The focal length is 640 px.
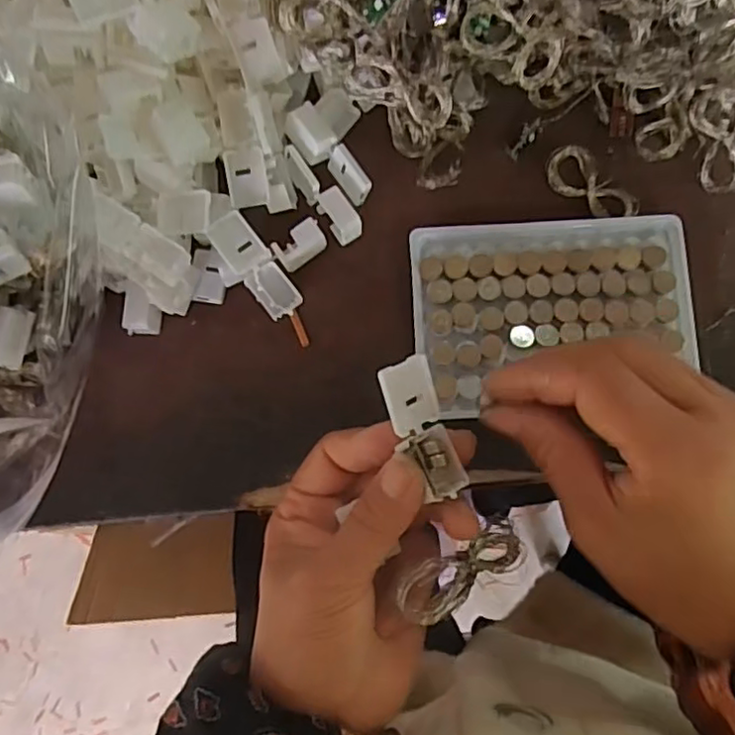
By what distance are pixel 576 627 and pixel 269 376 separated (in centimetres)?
28.0

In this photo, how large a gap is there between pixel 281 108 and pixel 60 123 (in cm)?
10.4

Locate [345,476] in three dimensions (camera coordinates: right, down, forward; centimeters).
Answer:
(-0.9, 4.6, 26.8)

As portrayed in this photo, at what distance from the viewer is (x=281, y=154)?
0.32 meters

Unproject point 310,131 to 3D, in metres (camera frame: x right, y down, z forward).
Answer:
(-0.028, -0.117, 0.315)

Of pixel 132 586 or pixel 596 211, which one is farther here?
pixel 132 586

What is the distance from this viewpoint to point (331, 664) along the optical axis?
23.5 centimetres

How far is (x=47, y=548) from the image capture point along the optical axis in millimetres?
1038

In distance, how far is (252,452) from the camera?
1.031 ft

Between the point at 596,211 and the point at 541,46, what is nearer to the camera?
the point at 541,46

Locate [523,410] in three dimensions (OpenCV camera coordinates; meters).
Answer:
(0.058, 0.016, 0.236)

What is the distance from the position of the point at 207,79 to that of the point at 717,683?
13.06 inches

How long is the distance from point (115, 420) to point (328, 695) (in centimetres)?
16.9

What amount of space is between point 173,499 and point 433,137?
22.3 cm

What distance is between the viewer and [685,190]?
1.050ft

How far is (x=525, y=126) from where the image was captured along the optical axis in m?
0.32

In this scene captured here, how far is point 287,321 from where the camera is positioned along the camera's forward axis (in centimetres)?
32.0

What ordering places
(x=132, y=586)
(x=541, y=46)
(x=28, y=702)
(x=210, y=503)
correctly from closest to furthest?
1. (x=541, y=46)
2. (x=210, y=503)
3. (x=132, y=586)
4. (x=28, y=702)

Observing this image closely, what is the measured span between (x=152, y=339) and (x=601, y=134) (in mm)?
252

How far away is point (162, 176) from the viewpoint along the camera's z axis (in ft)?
0.98

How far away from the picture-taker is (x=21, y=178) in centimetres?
25.1

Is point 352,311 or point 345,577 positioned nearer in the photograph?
point 345,577

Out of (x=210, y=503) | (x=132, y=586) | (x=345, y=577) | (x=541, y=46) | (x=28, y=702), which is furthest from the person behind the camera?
(x=28, y=702)
